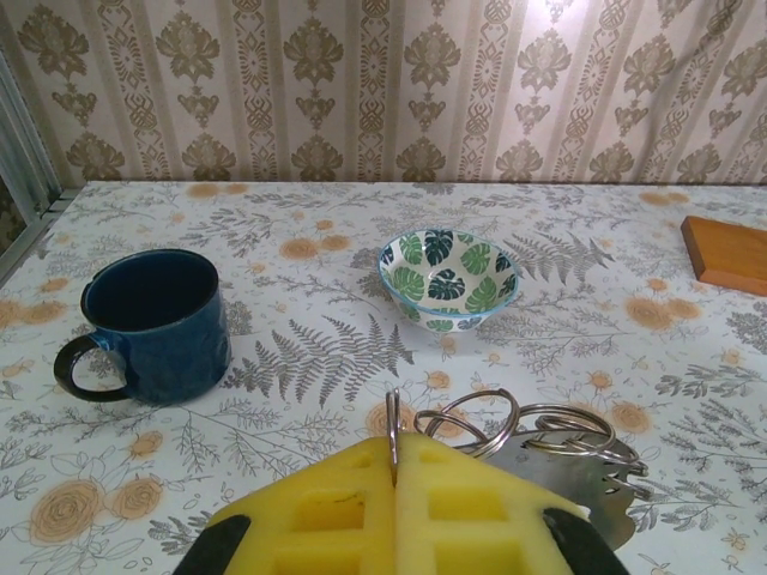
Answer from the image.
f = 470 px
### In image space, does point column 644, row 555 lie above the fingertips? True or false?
false

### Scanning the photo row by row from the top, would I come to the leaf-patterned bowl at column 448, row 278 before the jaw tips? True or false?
true

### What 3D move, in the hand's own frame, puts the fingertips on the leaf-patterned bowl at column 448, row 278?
right 5.7 cm, down 12.1 cm, forward 35.1 cm

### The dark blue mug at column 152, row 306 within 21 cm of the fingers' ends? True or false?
false

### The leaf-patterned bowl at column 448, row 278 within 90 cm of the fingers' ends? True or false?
true

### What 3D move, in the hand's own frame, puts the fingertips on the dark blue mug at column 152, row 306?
left 18.3 cm, down 9.6 cm, forward 24.5 cm

